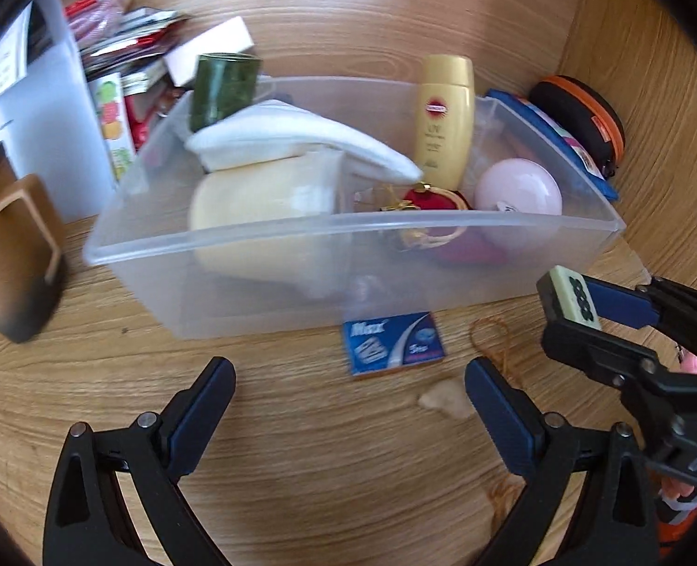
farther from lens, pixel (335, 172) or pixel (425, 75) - pixel (425, 75)
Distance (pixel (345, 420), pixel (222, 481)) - 6.3 cm
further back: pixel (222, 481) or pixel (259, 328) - pixel (259, 328)
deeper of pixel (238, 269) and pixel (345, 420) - pixel (345, 420)
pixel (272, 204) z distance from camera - 10.0 cm
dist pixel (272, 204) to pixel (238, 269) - 2.9 cm
